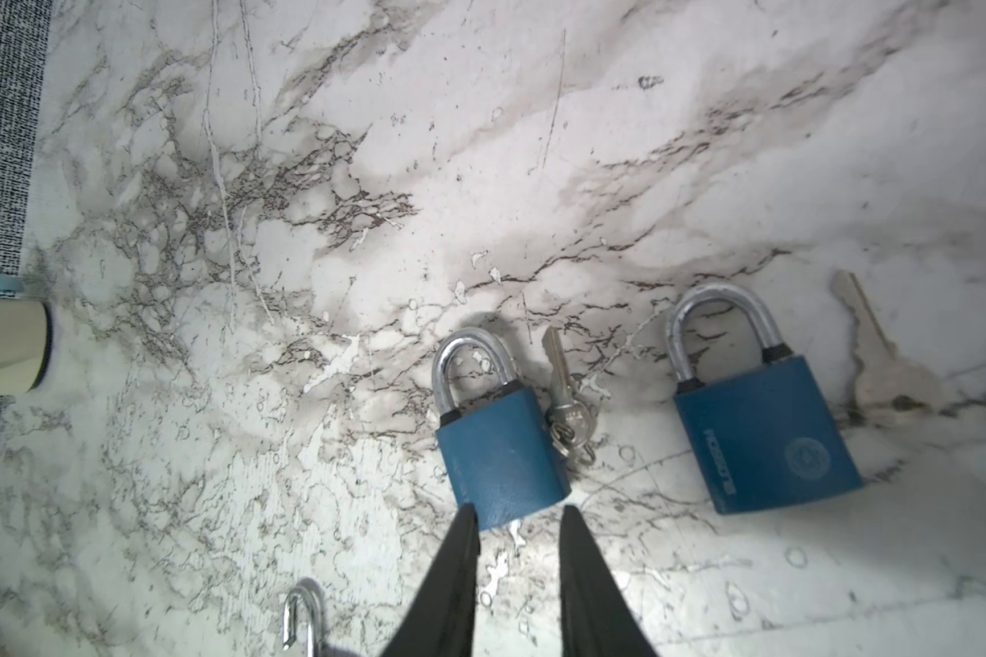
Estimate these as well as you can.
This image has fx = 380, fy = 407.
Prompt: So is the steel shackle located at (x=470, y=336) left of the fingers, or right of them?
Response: My answer: left.

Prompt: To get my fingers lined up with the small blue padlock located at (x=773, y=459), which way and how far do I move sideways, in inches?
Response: 2.8 inches right or so.

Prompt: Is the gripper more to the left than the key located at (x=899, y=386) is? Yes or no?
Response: yes

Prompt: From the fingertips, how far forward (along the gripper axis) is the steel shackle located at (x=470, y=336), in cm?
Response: Roughly 7.2 centimetres.

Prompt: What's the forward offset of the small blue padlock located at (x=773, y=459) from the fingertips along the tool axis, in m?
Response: The small blue padlock located at (x=773, y=459): 0.014 metres.

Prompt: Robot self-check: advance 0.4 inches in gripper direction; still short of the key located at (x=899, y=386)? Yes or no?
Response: yes

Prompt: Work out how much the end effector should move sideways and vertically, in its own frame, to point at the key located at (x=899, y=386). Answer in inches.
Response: The gripper should go 4.2 inches right and 0.9 inches up.

